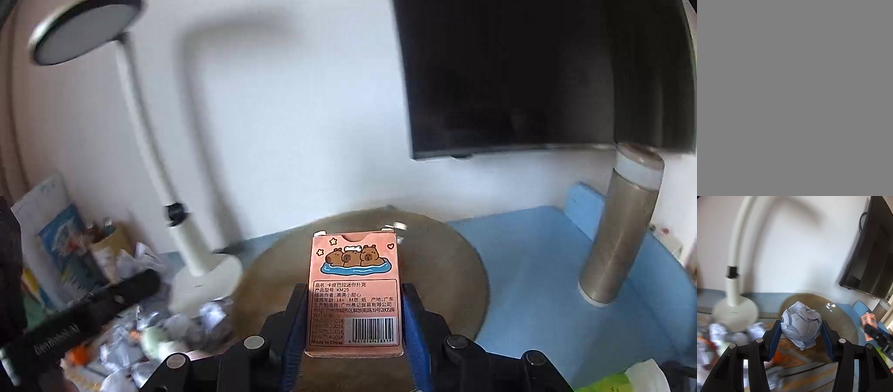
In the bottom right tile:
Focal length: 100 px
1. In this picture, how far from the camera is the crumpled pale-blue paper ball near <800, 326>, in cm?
10.3 cm
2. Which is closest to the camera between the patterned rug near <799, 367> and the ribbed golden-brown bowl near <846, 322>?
The patterned rug
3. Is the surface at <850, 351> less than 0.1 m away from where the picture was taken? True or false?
True
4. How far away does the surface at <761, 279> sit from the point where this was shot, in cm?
33.8 cm
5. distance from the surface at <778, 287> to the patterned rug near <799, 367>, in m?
0.296 m
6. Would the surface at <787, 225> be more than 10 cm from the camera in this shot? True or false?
True
